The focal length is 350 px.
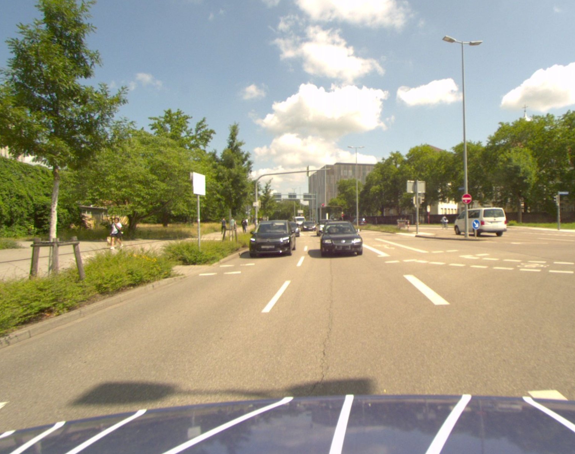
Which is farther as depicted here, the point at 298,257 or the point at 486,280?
the point at 298,257

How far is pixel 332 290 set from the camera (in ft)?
26.3

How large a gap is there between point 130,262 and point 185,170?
1746cm

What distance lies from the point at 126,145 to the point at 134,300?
3279 millimetres

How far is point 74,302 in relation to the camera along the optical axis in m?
6.77

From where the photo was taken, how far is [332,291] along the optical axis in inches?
309

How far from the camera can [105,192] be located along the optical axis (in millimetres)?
24044

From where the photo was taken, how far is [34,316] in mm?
5995

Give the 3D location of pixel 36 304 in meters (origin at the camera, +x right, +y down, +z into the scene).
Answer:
(-3.74, 1.19, 6.18)

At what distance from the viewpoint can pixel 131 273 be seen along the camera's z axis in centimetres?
873

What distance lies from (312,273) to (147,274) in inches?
175

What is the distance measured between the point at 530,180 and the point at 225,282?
43.5 meters

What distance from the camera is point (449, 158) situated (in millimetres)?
62293

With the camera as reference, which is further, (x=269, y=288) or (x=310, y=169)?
(x=310, y=169)

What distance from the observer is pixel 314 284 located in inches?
353

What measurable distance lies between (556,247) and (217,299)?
1501 centimetres

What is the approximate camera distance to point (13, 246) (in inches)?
769

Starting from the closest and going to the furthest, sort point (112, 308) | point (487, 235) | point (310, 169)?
point (112, 308), point (487, 235), point (310, 169)

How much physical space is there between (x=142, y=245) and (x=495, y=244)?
67.0 feet

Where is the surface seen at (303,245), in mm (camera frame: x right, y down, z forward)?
(1292, 1208, 22255)

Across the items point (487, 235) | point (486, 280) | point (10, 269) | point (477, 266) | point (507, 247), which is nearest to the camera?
point (486, 280)

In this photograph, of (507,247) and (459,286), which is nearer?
(459,286)

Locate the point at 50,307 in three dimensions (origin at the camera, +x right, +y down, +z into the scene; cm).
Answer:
(-370, 129, 644)
